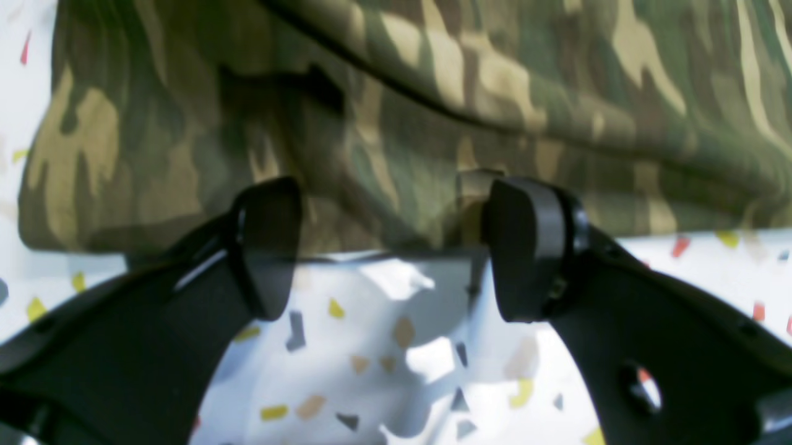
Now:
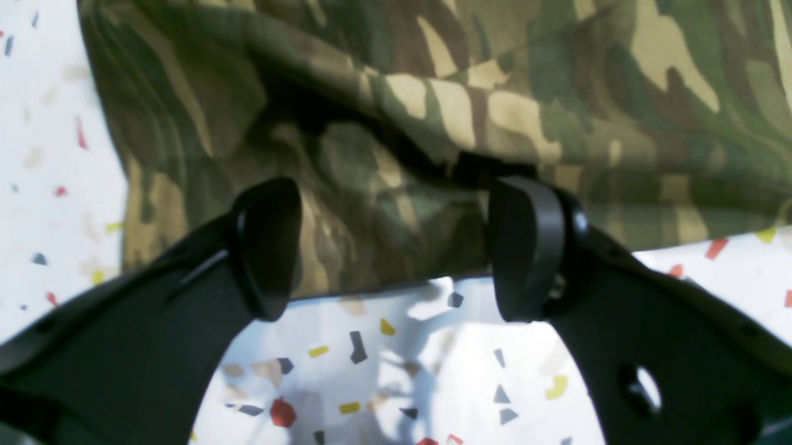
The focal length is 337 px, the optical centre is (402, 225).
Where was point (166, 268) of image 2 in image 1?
on the gripper
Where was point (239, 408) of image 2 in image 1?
hidden
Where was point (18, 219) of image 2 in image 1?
out of view
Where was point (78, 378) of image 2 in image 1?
on the gripper
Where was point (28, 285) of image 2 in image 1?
out of view
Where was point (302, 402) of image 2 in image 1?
hidden
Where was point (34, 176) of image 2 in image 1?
out of view
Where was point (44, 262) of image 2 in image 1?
out of view
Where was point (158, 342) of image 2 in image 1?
on the gripper
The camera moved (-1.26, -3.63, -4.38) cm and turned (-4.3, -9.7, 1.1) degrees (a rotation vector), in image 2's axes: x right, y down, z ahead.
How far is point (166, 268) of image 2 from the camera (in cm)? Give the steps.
In image 1: it moves with the camera, so can't triangulate
Depth by eye ≈ 6.5 cm
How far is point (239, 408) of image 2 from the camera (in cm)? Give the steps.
In image 1: hidden, so can't triangulate
Depth by eye ≈ 16.3 cm
